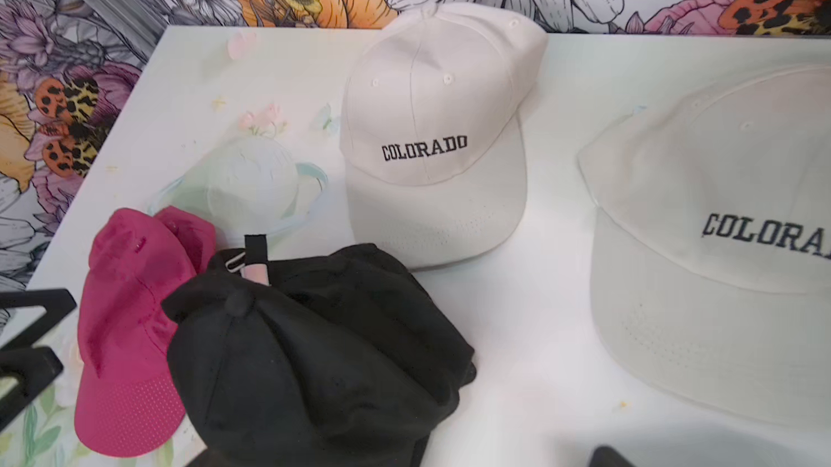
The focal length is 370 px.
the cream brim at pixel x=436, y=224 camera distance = 0.353 meters
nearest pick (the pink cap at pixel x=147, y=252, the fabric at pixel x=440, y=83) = The fabric
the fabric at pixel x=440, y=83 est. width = 0.176 meters
